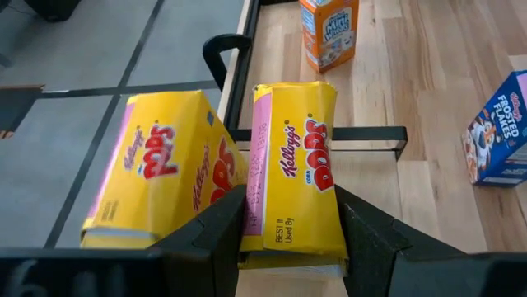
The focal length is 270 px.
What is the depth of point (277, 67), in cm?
49.7
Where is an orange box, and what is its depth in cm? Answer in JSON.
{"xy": [330, 16], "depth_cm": 37.8}
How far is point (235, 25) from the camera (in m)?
2.02
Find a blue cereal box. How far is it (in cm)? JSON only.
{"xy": [495, 137], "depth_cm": 27.8}
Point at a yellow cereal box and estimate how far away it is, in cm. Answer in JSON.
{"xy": [176, 165], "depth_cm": 11.0}
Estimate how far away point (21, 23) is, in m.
2.88
